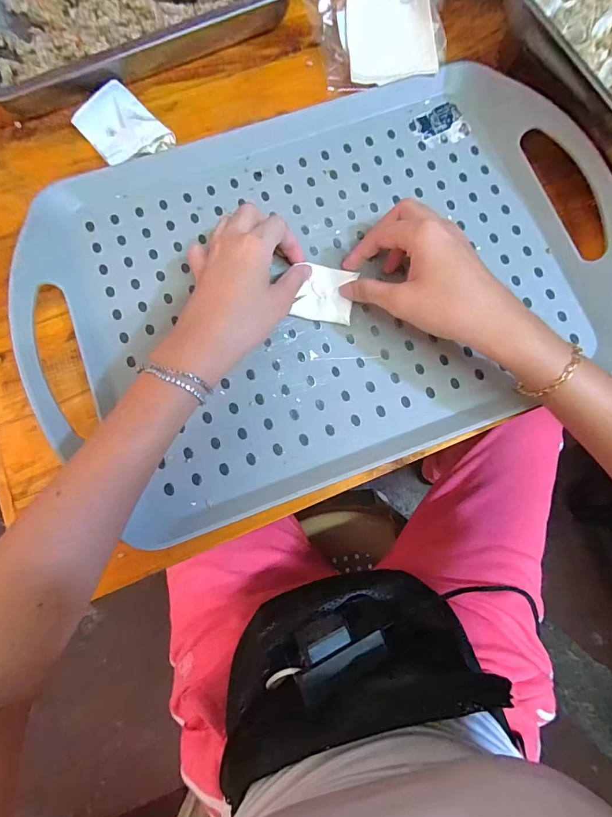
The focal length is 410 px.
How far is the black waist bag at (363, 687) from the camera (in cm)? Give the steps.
Edge pixels: (220, 763), (512, 689)
Physical size ≈ 26.1 cm
Size in the image = √((512 − 220)² + (763 − 689)²) = 301 px
Depth = focal length × physical size / size in the image = 410 × 26.1 / 301 = 35.6 cm
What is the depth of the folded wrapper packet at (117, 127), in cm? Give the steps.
Edge pixels: (103, 86), (167, 150)
Physical size ≈ 7.8 cm
Size in the image = √((167 − 103)² + (150 − 86)²) = 91 px
Depth = focal length × physical size / size in the image = 410 × 7.8 / 91 = 35.1 cm
